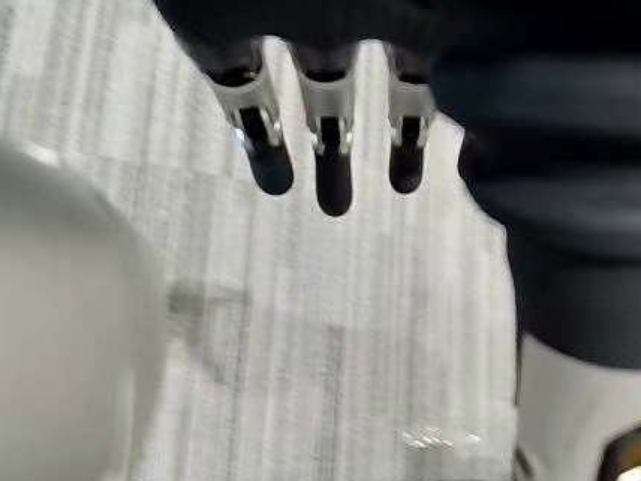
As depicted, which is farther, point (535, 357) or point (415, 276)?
point (415, 276)

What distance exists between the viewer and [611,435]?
0.09 m

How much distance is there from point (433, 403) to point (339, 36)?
0.56 metres

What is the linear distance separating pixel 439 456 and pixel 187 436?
302 millimetres

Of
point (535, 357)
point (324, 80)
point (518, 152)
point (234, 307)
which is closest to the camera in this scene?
point (518, 152)

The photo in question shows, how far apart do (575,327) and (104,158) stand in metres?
0.55

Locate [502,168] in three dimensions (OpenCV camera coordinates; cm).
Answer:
(2.2, -0.9, 5.2)

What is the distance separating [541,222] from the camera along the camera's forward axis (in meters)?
0.05

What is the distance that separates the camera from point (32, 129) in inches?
21.01

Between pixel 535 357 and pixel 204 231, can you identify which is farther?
pixel 204 231

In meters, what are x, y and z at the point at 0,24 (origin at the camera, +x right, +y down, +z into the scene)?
(-0.330, -0.222, 0.552)

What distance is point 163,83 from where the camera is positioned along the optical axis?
0.58 meters

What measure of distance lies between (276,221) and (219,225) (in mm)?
66

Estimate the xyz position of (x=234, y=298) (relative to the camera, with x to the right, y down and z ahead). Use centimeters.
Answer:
(-9.6, 6.8, 53.6)

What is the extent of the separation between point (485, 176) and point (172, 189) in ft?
1.75

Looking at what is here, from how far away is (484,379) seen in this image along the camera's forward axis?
22.82 inches

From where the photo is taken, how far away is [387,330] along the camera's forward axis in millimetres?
566

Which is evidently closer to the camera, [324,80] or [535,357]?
[535,357]

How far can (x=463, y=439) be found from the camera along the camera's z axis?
55.2 cm

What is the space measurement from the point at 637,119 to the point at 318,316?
522 millimetres

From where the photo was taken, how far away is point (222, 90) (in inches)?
4.55

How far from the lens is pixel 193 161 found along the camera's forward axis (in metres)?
0.57

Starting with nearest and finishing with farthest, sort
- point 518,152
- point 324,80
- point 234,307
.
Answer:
point 518,152
point 324,80
point 234,307
